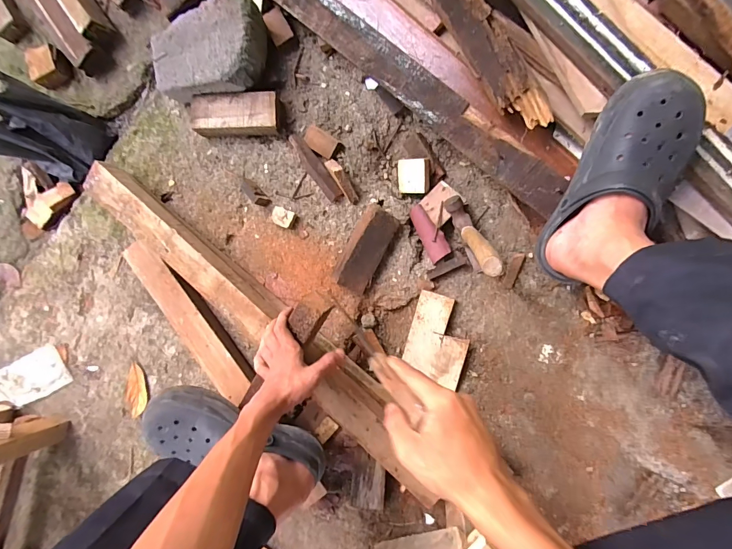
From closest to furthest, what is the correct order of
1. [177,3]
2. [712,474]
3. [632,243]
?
[632,243]
[712,474]
[177,3]

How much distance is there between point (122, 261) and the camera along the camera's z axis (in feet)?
2.56

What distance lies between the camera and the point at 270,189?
2.393ft

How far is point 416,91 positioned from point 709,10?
38.9 cm

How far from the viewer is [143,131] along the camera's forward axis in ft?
2.58

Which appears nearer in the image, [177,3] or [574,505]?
[574,505]

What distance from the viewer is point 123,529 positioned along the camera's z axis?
1.275ft

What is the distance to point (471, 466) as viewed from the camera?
0.978 feet

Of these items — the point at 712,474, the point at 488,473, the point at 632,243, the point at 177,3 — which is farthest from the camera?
the point at 177,3

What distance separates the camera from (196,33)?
66.9cm

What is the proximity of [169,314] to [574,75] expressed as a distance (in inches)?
30.23

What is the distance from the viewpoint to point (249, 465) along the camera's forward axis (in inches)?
16.04

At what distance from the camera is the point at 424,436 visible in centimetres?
31.7

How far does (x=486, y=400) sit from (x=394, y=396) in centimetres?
35.4

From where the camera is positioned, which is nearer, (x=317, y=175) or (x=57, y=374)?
(x=317, y=175)

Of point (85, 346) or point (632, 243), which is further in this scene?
point (85, 346)

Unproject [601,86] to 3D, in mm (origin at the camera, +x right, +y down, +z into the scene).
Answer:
(320, -254, 537)

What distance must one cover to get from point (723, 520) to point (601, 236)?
28.8cm

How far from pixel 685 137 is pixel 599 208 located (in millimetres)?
120

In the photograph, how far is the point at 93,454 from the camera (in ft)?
2.58

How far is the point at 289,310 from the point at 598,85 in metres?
0.53

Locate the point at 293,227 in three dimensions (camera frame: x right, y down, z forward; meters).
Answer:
(-0.134, -0.085, 0.721)

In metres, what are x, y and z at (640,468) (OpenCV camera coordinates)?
(0.441, 0.312, 0.614)
